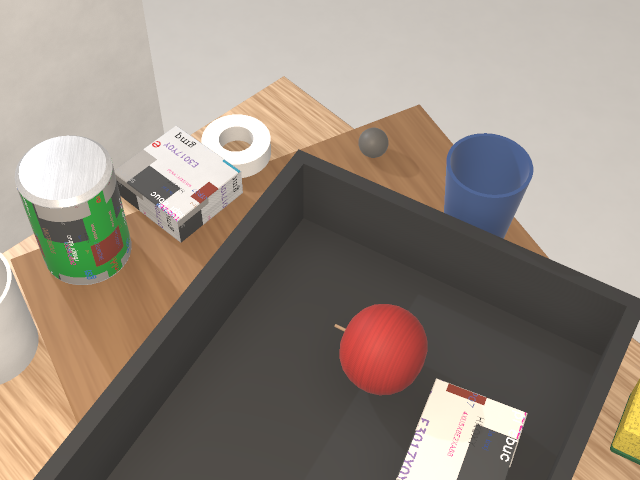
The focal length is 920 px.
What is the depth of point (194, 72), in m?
2.09
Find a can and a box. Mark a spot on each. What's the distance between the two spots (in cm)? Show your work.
Can: pixel (74, 209), depth: about 69.0 cm
Box: pixel (178, 183), depth: about 80.0 cm
Difference across the image: about 6.7 cm
Depth difference = 80.0 - 69.0 = 11.0 cm
Total distance = sqrt(difference across the image^2 + depth difference^2) = sqrt(6.7^2 + 11.0^2) = 12.9 cm
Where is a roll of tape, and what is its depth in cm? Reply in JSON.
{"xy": [240, 132], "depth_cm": 86.5}
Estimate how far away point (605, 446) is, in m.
0.69
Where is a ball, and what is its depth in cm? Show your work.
Location: (373, 142)
Edge pixels: (358, 143), (388, 143)
Size in the image = 388 - 358 = 30 px
Real size: about 2.8 cm
Distance = focal length * real size / size in the image = 920 * 2.8 / 30 = 85.9 cm
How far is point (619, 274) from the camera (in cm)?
176.7
